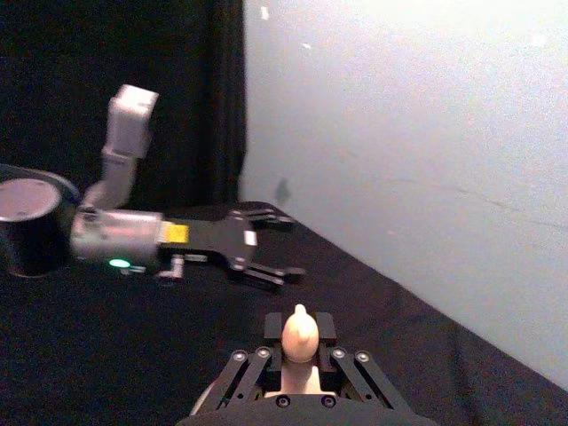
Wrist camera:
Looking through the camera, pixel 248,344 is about 0.418 m away.
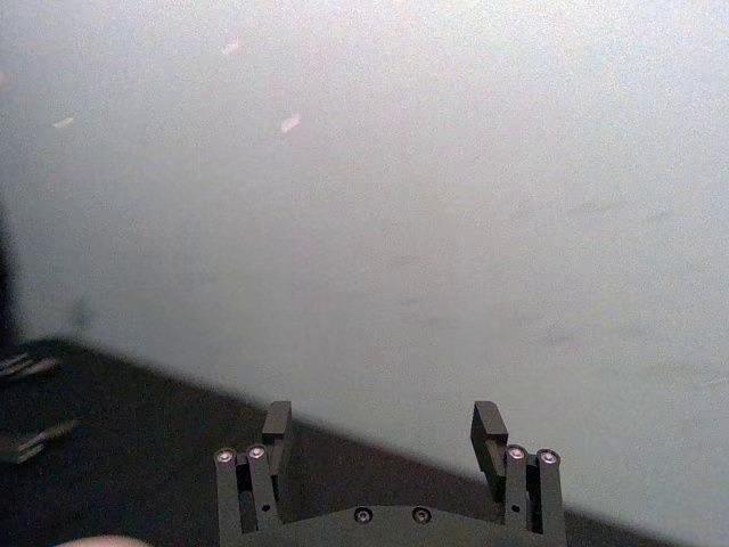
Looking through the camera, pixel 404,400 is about 0.497 m away.
